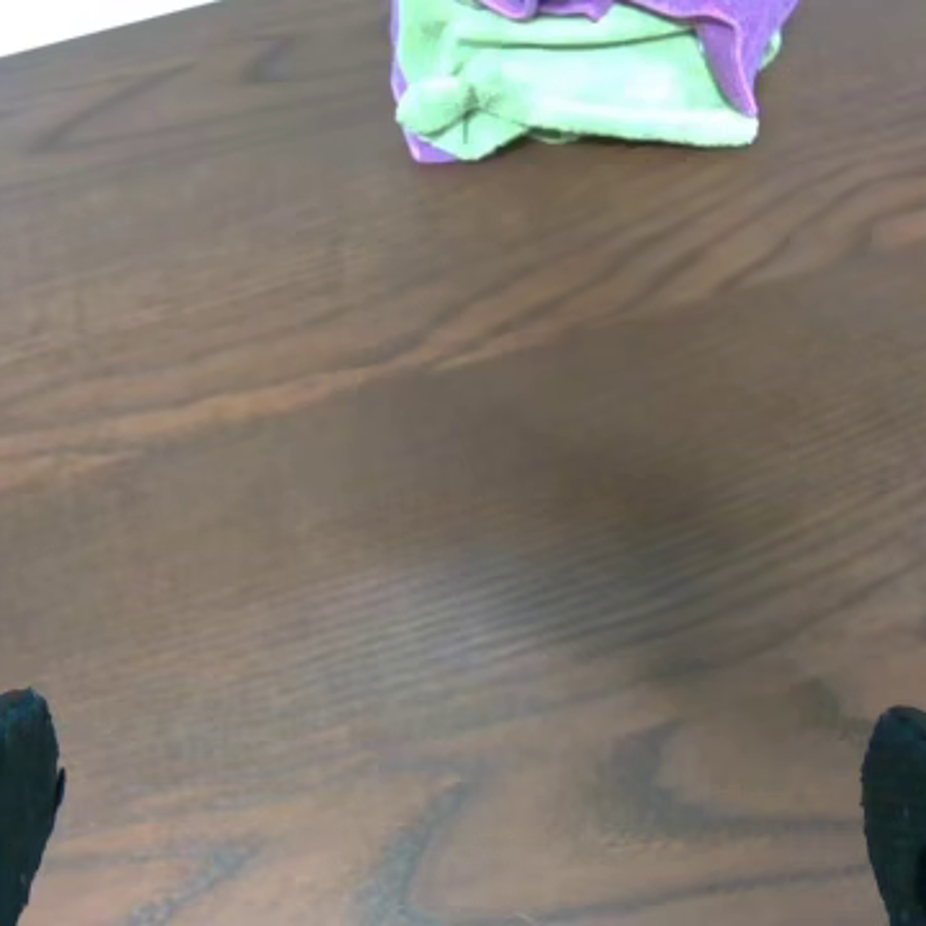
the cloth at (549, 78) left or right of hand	right
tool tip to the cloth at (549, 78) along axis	38.1 centimetres
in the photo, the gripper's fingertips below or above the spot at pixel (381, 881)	above
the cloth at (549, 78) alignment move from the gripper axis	right 4.5 centimetres, up 7.2 centimetres
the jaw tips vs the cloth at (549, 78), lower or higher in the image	lower
